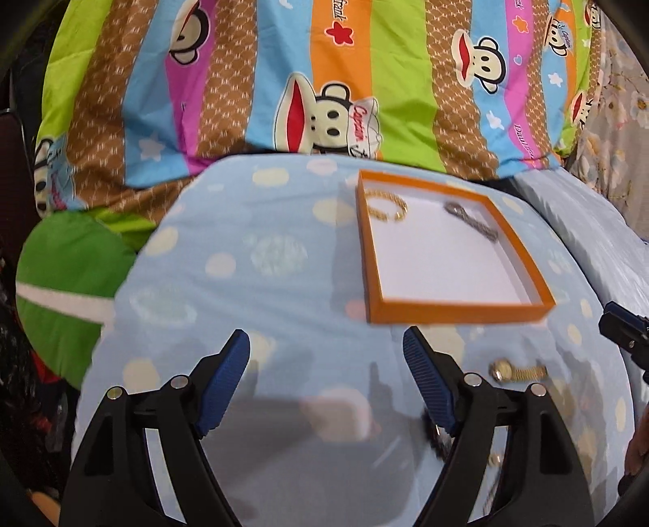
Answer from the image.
1. please estimate depth for the spot at (175, 120)
388 mm
2. Estimate how far the spot at (482, 387) lies from the spot at (192, 389) in the physical scene.
96 mm
3. Estimate the camera's range to the spot at (482, 387).
64 mm
